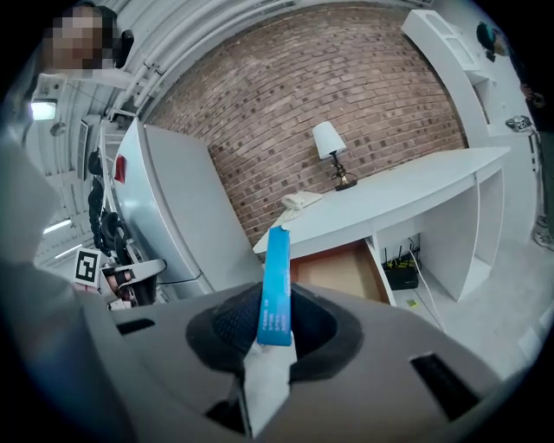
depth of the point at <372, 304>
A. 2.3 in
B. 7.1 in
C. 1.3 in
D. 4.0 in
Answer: A. 2.3 in
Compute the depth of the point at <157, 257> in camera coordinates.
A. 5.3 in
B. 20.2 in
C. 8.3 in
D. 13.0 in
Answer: B. 20.2 in
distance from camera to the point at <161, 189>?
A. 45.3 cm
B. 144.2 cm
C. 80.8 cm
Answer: A. 45.3 cm
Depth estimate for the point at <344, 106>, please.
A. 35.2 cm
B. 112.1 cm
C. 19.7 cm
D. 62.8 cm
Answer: D. 62.8 cm
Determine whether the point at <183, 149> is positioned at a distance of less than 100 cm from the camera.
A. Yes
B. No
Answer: A. Yes
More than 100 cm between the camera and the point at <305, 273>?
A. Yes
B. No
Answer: B. No
